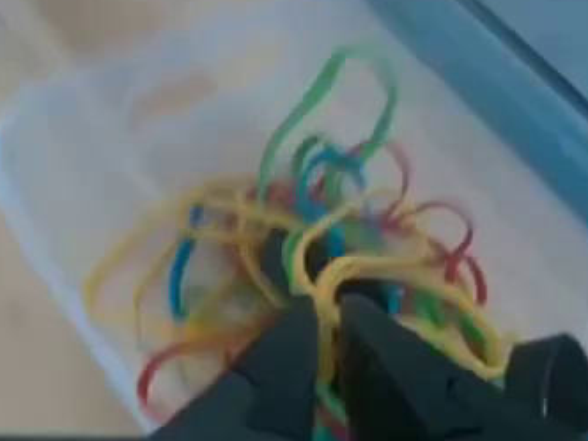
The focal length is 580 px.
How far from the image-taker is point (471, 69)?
0.930ft

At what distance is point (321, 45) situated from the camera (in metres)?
0.269

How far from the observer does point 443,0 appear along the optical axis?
0.301 metres

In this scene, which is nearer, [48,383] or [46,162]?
[48,383]

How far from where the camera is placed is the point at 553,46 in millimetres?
307

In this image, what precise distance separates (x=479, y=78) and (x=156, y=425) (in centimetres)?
21.6

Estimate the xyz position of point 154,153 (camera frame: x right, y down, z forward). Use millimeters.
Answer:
(-53, -26, 218)

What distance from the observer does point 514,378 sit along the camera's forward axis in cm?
17.2

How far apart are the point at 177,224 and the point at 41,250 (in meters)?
0.047

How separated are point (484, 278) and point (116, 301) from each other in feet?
0.447

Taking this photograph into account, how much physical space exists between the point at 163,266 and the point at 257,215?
3.7cm

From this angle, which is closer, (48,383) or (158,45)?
(48,383)

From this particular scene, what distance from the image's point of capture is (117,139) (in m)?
0.217

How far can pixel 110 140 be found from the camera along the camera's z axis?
8.52 inches

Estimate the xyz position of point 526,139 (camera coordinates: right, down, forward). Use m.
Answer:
(0.107, -0.037, 0.270)

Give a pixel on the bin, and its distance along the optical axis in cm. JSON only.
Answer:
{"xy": [45, 147], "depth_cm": 20.8}

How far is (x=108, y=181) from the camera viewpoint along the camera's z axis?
20.8cm

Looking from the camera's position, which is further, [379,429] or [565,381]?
[565,381]
